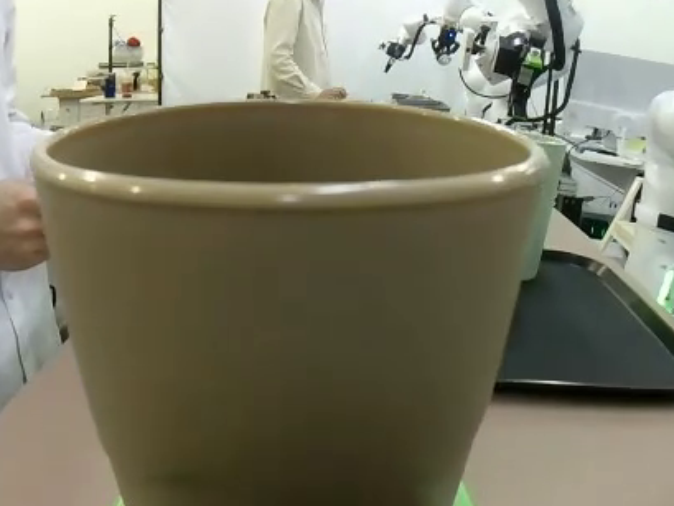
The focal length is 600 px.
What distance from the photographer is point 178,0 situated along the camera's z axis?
11.055 ft

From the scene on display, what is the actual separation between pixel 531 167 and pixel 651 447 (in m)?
0.381

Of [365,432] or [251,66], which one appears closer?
[365,432]

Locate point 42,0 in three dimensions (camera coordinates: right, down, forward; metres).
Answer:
(-2.508, -2.263, 4.468)

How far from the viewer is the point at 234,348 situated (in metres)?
0.065

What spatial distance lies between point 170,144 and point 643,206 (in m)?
1.019

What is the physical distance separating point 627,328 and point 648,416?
0.161 metres

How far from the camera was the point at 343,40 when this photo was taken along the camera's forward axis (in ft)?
10.955

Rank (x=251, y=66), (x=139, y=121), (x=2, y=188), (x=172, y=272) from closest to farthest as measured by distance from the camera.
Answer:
1. (x=172, y=272)
2. (x=139, y=121)
3. (x=2, y=188)
4. (x=251, y=66)

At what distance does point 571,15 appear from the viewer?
3.132 feet

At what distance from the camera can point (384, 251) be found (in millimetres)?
62

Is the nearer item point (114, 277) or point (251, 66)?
point (114, 277)

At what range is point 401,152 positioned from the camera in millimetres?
118

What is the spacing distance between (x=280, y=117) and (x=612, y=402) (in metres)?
0.402

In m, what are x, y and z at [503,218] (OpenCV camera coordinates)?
(0.020, -0.004, 0.069)

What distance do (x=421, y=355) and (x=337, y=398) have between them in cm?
1.1

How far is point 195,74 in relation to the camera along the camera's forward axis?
11.369 ft

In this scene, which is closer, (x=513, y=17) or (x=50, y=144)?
(x=50, y=144)

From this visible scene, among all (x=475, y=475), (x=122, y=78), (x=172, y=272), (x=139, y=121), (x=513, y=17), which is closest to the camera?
(x=172, y=272)

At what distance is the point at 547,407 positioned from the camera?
0.414m

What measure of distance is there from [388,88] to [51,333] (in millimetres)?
2962

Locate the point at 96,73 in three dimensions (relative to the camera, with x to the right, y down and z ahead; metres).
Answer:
(-1.966, -1.533, 4.561)

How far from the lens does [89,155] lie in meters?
0.094
